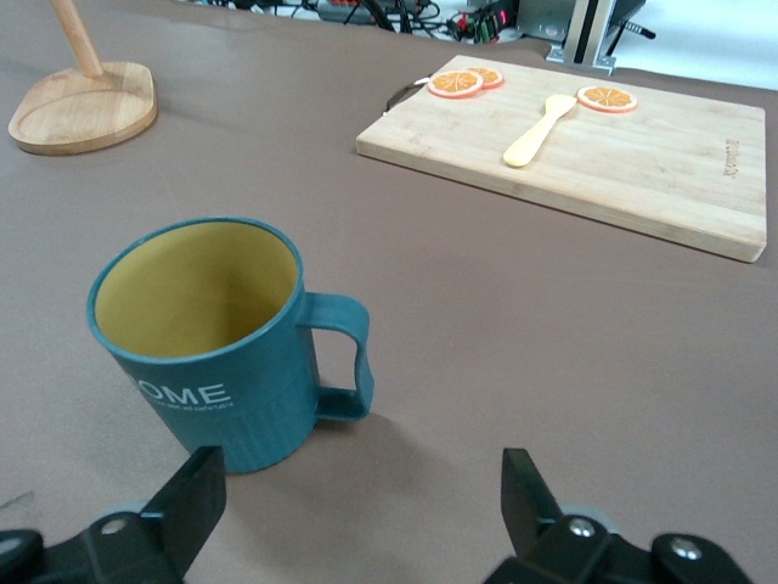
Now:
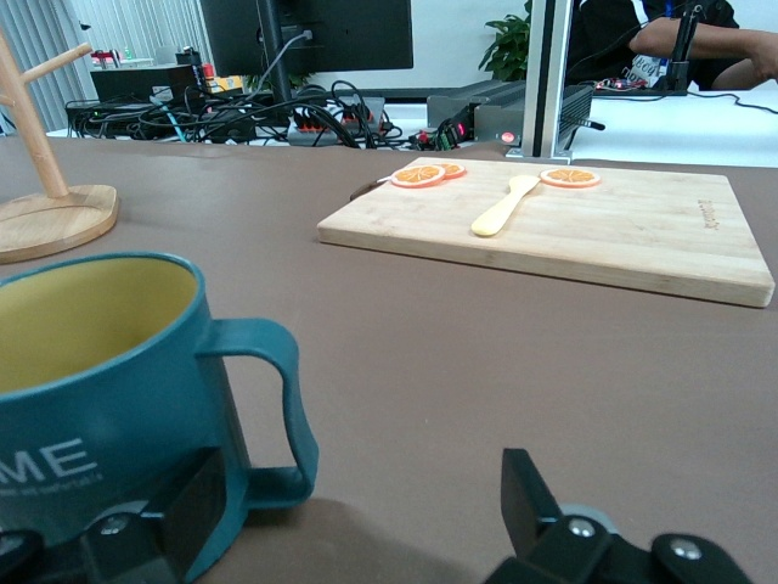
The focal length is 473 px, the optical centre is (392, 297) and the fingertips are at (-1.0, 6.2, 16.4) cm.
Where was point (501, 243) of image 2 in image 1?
[529, 176]
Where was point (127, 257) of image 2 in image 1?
[229, 221]
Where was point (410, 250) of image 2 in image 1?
[444, 172]
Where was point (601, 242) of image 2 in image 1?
[621, 184]
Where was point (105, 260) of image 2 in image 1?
[211, 223]
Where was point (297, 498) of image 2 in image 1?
[355, 416]
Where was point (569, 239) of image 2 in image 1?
[593, 177]
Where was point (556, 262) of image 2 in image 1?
[577, 201]
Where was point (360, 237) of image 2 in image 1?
[397, 155]
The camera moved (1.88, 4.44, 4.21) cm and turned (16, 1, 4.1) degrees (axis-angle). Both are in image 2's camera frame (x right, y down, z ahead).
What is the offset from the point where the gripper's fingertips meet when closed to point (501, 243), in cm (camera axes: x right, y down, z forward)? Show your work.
Match in image 1: (529, 176)
Lens distortion: small
Corrected for the turn = (529, 176) rotated by (-16, -1, -4.1) degrees = (512, 302)
Parallax in y = 302 - 243 = 59 px
Pixels from centre = 302 - 297 = 5 px
Depth = (focal length * move down - pixels from centre * move ahead) / parallax = (473 * 4.44 - 5 * 4.21) / 59 = (2100.12 - 21.05) / 59 = 2079.07 / 59 = 35.2 cm
Right of the camera = (x - centre x) * depth / focal length = (501 - 392) * 35.2 / 473 = 8.1 cm
Down from the camera = (y - centre y) * depth / focal length = (243 - 297) * 35.2 / 473 = -4.0 cm
From the fingertips = (right, down, depth) - fingertips = (8.1, -4.0, 35.2) - (-1.0, 6.2, 16.4) = (9.1, -10.2, 18.8) cm
Between the fingers? no
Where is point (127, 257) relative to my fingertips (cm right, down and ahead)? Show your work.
Match in image 1: (229, 221)
Lens distortion: small
Corrected for the turn = (229, 221) rotated by (-16, -1, -4.1) degrees = (220, 366)
Parallax in y = 366 - 257 = 109 px
Pixels from centre = 366 - 297 = 69 px
Depth = (focal length * move down - pixels from centre * move ahead) / parallax = (473 * 4.44 - 69 * 4.21) / 109 = (2100.12 - 290.49) / 109 = 1809.63 / 109 = 16.6 cm
Right of the camera = (x - centre x) * depth / focal length = (127 - 392) * 16.6 / 473 = -9.3 cm
Down from the camera = (y - centre y) * depth / focal length = (257 - 297) * 16.6 / 473 = -1.4 cm
From the fingertips = (right, down, depth) - fingertips = (-9.3, -1.4, 16.6) - (-1.0, 6.2, 16.4) = (-8.3, -7.6, 0.2) cm
Between the fingers? no
